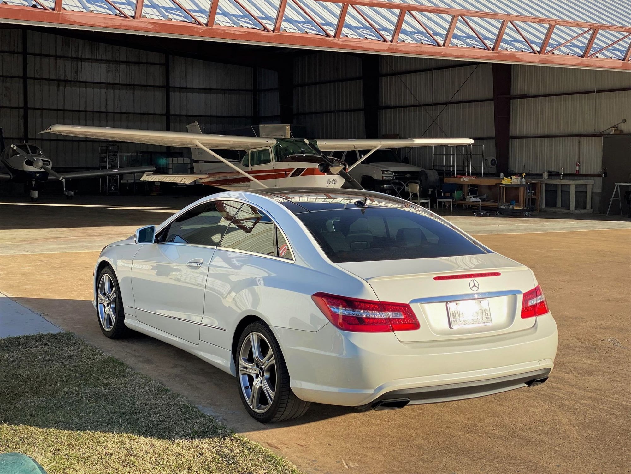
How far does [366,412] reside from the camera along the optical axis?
177 inches

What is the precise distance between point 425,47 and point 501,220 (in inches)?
262

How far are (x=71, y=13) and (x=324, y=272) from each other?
1174 cm

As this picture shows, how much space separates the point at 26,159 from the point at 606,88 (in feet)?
78.1

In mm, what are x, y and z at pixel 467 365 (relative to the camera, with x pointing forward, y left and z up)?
(3736, -832, -703)

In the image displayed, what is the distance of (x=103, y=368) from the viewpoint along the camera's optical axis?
5.21 metres

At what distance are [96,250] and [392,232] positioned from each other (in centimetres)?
966

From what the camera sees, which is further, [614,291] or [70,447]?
[614,291]

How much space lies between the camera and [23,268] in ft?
34.5

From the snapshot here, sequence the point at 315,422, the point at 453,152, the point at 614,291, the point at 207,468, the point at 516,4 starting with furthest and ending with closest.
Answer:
the point at 453,152 > the point at 516,4 > the point at 614,291 > the point at 315,422 > the point at 207,468

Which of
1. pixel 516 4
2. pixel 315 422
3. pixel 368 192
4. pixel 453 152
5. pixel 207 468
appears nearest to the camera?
pixel 207 468

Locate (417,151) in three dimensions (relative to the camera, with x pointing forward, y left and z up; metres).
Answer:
(33.34, -4.96, 4.15)

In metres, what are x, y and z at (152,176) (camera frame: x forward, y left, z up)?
(22.69, 5.41, 2.02)

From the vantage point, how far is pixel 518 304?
3.97 metres

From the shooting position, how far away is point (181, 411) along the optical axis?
4293mm

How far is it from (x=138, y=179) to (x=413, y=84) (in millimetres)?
16147

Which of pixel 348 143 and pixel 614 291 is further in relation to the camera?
pixel 348 143

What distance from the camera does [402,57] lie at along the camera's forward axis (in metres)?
33.8

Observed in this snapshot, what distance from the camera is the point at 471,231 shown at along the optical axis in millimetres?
17719

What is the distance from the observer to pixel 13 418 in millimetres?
4152

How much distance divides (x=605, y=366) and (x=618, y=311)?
246 centimetres

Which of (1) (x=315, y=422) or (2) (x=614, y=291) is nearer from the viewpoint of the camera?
(1) (x=315, y=422)

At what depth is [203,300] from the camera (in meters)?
4.74
